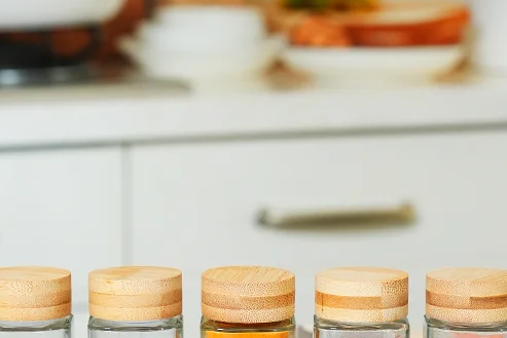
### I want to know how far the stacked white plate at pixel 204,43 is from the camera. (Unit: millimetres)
It's roughly 2010 mm from the lens.

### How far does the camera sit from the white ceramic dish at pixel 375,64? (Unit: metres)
Its depth is about 1.959 m.

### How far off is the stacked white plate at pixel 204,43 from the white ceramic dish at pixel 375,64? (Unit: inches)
approx 6.8 in

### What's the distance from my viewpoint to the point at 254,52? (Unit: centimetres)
202.2 cm, roughly.

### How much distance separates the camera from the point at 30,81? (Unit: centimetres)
Roughly 199.1 cm.

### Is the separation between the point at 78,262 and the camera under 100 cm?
No

